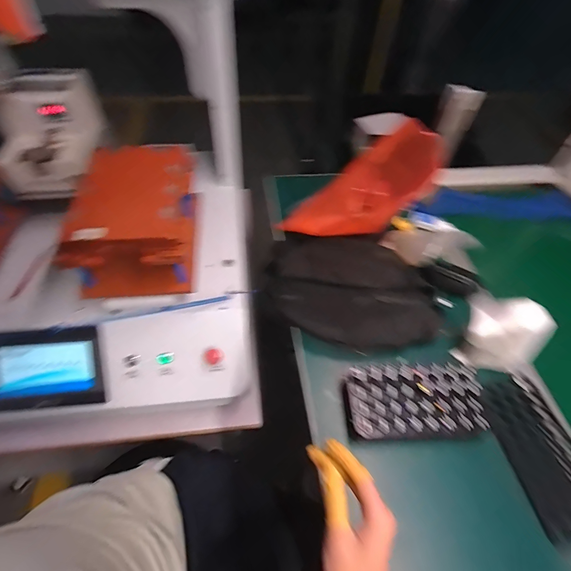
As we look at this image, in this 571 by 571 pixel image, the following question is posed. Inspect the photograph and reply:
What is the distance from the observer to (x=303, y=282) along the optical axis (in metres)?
0.64

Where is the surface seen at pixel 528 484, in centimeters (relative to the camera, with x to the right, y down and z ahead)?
(33.1, 27.0, 46.8)

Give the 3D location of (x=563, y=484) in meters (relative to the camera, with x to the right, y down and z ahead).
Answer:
(0.377, 0.269, 0.467)

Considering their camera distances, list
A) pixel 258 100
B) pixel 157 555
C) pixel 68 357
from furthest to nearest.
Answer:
pixel 258 100
pixel 68 357
pixel 157 555

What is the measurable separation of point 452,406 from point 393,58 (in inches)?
69.43

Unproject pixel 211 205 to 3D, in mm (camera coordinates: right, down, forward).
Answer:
(-167, -180, 781)

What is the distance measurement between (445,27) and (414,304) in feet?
5.32

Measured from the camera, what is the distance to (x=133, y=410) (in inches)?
25.41

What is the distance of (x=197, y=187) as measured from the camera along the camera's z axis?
2.539ft

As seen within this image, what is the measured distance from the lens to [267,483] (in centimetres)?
59.7

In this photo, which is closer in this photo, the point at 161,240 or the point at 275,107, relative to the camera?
the point at 161,240

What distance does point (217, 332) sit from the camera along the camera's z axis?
64.5cm

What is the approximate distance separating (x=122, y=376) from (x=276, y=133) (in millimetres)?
1999

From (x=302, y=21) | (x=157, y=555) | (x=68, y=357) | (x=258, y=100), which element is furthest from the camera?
(x=258, y=100)

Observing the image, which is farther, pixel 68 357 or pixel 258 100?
pixel 258 100

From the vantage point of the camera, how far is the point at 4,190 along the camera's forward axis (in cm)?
62.2

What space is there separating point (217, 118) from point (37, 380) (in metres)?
0.61

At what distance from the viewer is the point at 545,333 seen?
1.665 feet

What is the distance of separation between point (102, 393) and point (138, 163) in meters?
0.42

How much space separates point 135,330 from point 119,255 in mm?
159

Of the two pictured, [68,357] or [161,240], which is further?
[68,357]

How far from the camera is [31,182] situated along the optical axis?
63.7 centimetres

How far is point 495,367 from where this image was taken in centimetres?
56.7
